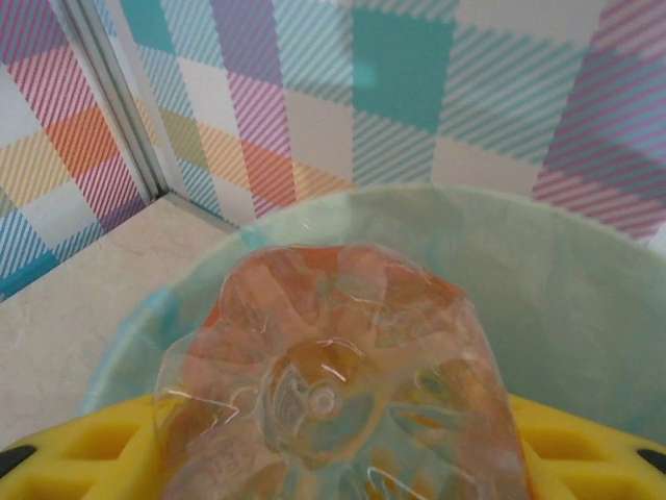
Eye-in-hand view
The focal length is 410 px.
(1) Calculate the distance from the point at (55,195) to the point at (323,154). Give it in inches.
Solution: About 18.0 inches apart.
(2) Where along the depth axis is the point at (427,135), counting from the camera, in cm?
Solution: I'd estimate 35.5 centimetres.
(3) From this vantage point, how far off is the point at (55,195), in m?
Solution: Maybe 0.631 metres.
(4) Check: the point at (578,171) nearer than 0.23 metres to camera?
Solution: No
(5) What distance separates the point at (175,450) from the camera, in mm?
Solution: The depth is 67 millimetres.
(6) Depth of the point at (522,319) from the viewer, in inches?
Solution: Roughly 9.1 inches from the viewpoint.
